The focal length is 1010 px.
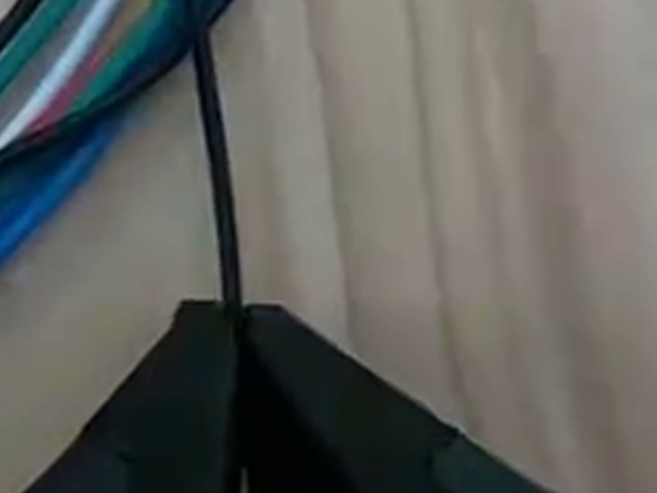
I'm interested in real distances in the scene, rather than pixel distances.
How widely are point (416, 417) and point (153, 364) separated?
23 mm

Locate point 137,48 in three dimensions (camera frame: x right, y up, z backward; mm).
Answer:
(-22, 23, -112)

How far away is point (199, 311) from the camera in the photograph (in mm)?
105

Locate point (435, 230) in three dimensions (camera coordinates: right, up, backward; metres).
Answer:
(0.012, 0.002, -0.120)

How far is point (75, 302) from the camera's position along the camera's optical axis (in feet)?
0.357

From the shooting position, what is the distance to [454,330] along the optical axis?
0.120 meters

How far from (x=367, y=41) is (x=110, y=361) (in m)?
0.048

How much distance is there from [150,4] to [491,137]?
4.3 cm

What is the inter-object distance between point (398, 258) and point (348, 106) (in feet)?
0.061

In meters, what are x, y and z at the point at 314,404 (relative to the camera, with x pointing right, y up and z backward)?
(-0.002, -0.013, -0.083)

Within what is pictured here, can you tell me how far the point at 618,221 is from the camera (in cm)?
12.7

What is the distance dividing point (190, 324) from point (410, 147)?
37mm

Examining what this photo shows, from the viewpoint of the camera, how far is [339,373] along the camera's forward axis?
0.089m

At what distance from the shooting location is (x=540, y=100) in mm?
126

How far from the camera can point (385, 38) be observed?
0.122 m

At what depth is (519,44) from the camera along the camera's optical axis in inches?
4.97

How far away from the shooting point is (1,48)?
108 mm
